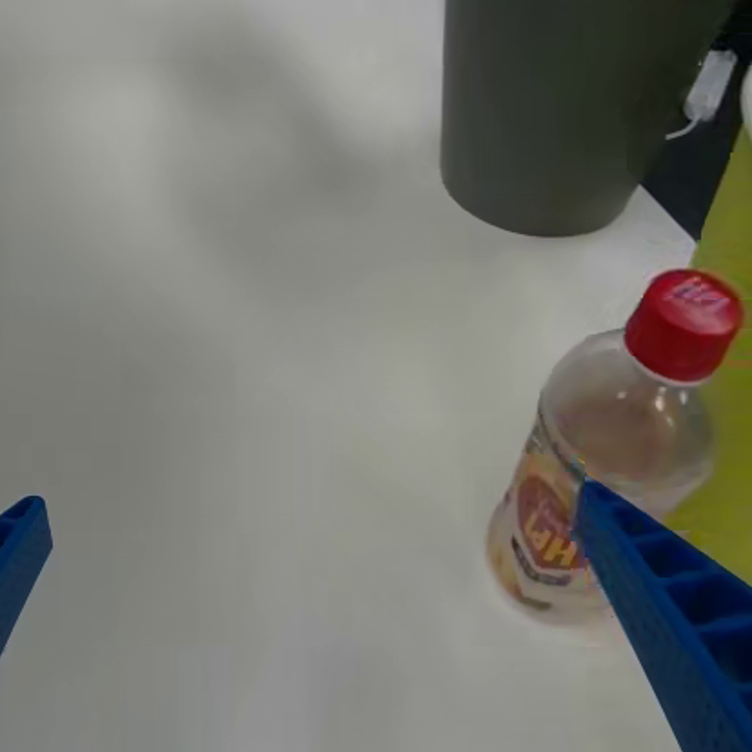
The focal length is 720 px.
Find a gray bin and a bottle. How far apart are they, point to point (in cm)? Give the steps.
Gray bin: at (587, 26), depth ≈ 41.2 cm
Bottle: at (614, 464), depth ≈ 25.6 cm
Gap in the image plane ≈ 22.5 cm
Depth gap = 41.2 - 25.6 = 15.6 cm
Straight-line distance = √(gap in the image plane² + depth gap²) = √(22.5² + 15.6²) = 27.4 cm
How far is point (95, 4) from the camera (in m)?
0.822
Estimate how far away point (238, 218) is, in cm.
57.6
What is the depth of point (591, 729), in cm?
33.2
